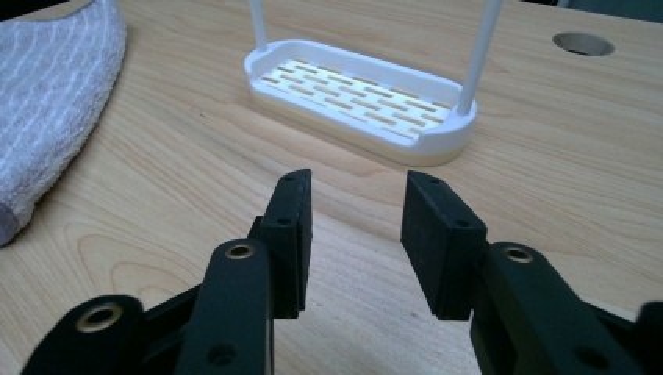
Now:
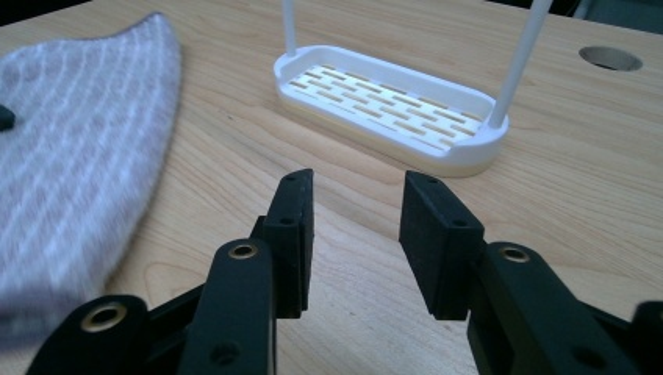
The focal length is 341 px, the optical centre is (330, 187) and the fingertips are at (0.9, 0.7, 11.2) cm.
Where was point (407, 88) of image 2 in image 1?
[379, 79]
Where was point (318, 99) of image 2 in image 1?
[289, 93]
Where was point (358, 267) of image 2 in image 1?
[328, 260]
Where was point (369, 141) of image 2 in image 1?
[341, 133]
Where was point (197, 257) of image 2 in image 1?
[165, 255]
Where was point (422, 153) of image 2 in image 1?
[393, 144]
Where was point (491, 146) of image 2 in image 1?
[460, 133]
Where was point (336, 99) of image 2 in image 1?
[308, 92]
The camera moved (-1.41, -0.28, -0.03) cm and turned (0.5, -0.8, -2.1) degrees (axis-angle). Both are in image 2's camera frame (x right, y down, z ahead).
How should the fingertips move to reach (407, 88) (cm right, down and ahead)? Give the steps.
In image 1: (379, 79)
Lens distortion: small
With the camera's turn undone = (379, 79) rotated by (-0.5, 0.8, 2.1) degrees = (388, 84)
Shift in x = 388 - 407 = -19 px
Pixels from centre = 388 - 330 = 58 px
Depth = (focal length * move right - pixels from centre * move ahead) / shift = (341 * (-1.41) - 58 * (-0.03)) / (-19) = (-480.81 - (-1.74)) / (-19) = -479.07 / (-19) = 25.2 cm
Right of the camera = (x - centre x) * depth / focal length = (407 - 330) * 25.2 / 341 = 5.7 cm
Down from the camera = (y - centre y) * depth / focal length = (88 - 187) * 25.2 / 341 = -7.3 cm
Offset = (right, down, depth) - fingertips = (5.7, -7.3, 25.2) - (0.9, 0.7, 11.2) = (4.8, -8.0, 14.0) cm
If I closed now, would that point be between the fingertips? no
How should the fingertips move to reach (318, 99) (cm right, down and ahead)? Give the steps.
In image 1: (289, 93)
Lens distortion: small
With the camera's turn undone = (289, 93) rotated by (-0.5, 0.8, 2.1) degrees = (297, 95)
Shift in x = 297 - 318 = -21 px
Pixels from centre = 297 - 330 = -33 px
Depth = (focal length * move right - pixels from centre * move ahead) / shift = (341 * (-1.41) - (-33) * (-0.03)) / (-21) = (-480.81 - 0.99) / (-21) = -481.8 / (-21) = 22.9 cm
Right of the camera = (x - centre x) * depth / focal length = (318 - 330) * 22.9 / 341 = -0.8 cm
Down from the camera = (y - centre y) * depth / focal length = (99 - 187) * 22.9 / 341 = -5.9 cm
Offset = (right, down, depth) - fingertips = (-0.8, -5.9, 22.9) - (0.9, 0.7, 11.2) = (-1.7, -6.6, 11.7) cm
If I closed now, would that point be between the fingertips? no
